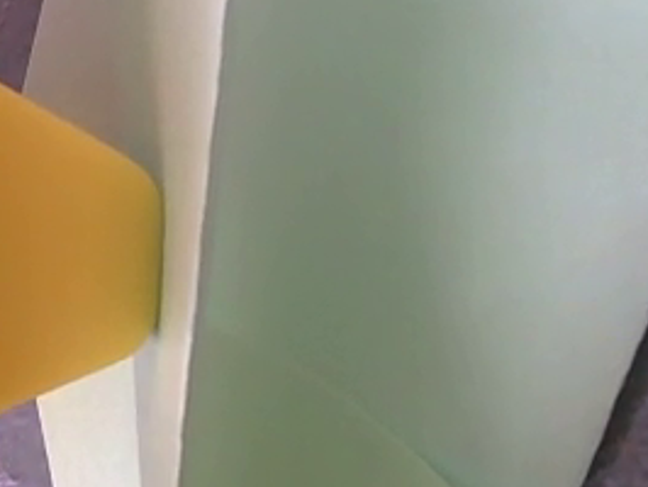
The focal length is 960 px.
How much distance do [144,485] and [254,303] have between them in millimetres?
29

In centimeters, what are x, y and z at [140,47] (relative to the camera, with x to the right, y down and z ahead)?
(-2.3, -2.4, 11.8)

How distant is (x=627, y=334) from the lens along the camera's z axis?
7.6cm

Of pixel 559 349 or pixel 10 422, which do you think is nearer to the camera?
pixel 559 349

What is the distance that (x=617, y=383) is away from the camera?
0.251ft

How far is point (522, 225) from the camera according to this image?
3.15 inches

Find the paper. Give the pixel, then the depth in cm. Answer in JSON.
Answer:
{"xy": [461, 142], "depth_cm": 8.3}

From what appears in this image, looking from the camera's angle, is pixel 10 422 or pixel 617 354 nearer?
pixel 617 354

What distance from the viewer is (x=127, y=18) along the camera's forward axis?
0.120 meters

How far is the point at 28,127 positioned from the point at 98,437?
0.059 meters

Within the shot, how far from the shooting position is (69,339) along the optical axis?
2.72 inches

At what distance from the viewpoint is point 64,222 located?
6.9cm

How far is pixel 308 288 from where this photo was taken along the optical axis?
91 mm

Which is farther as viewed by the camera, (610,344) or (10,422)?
(10,422)

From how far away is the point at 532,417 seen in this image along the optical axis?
0.079 m

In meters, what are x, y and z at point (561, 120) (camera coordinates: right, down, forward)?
(0.018, -0.009, 0.079)
